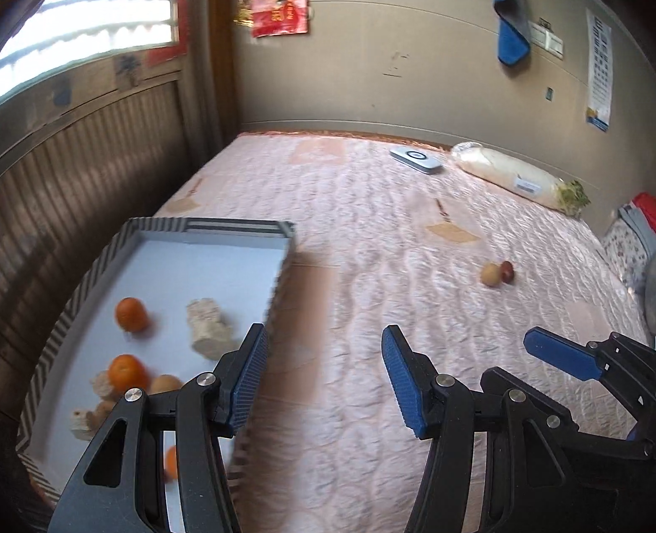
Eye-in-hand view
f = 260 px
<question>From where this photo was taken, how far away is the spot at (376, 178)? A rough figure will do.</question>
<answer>about 15 inches</answer>
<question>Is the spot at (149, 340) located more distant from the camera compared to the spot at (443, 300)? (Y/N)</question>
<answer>N</answer>
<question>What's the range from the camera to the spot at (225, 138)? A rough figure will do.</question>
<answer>about 26 inches</answer>
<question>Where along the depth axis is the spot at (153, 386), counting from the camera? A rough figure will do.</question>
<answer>about 5 inches</answer>
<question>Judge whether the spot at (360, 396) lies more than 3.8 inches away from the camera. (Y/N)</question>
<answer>Y</answer>
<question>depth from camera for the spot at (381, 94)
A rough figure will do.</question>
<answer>about 24 inches</answer>
